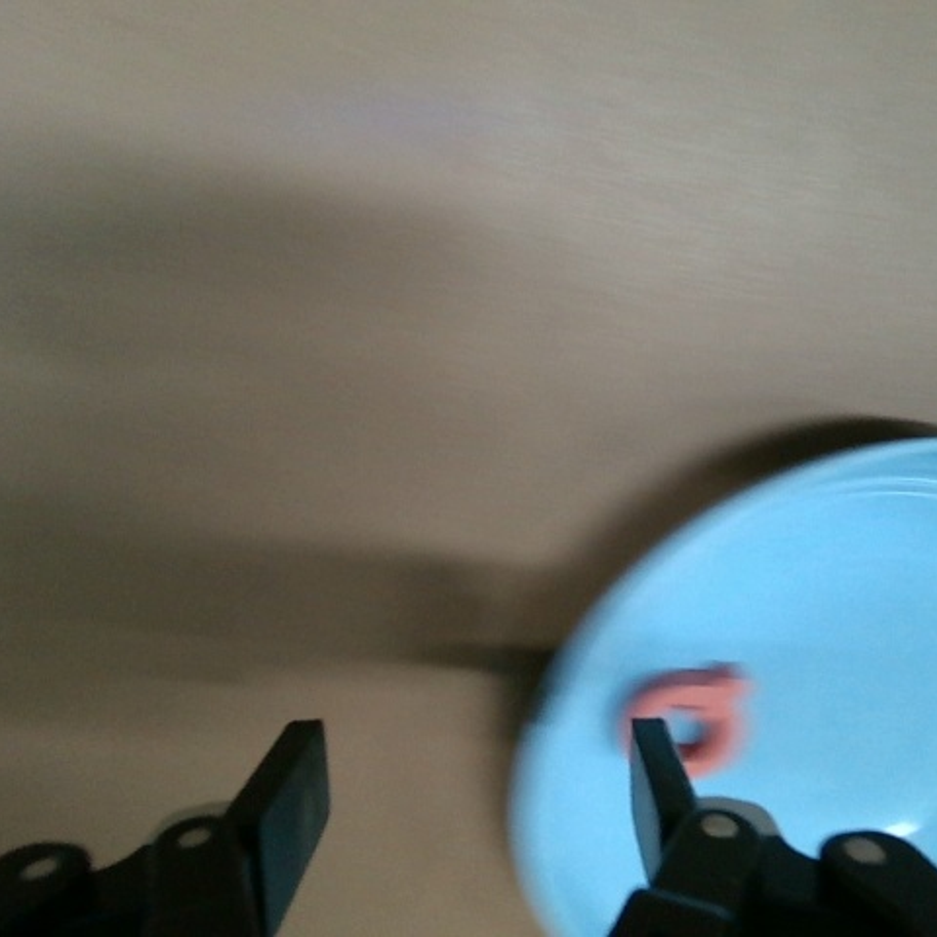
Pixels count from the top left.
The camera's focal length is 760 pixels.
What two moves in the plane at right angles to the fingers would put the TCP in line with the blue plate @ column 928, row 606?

The move is 0.124 m to the right and 0.016 m up.

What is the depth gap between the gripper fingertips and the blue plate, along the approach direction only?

Close to 0.048 m.

